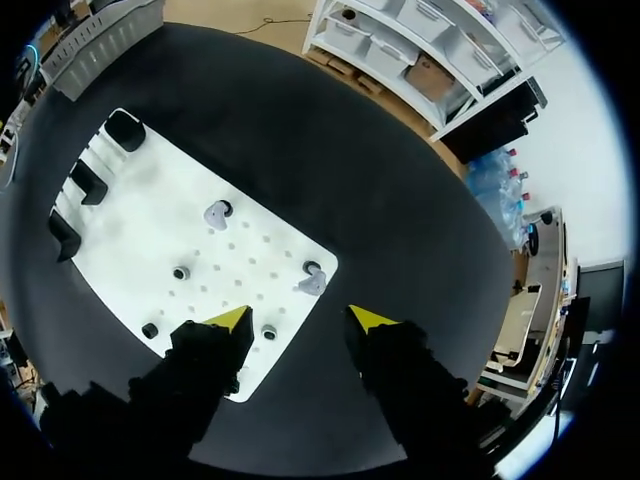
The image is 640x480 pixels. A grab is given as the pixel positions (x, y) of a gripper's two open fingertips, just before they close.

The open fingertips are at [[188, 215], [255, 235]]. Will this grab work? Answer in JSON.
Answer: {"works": true}

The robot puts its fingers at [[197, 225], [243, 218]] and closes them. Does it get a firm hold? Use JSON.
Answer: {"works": true}

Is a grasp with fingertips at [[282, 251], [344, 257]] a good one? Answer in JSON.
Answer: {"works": false, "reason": "slips"}

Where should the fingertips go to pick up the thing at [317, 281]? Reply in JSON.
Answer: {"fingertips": [[285, 256], [327, 305]]}

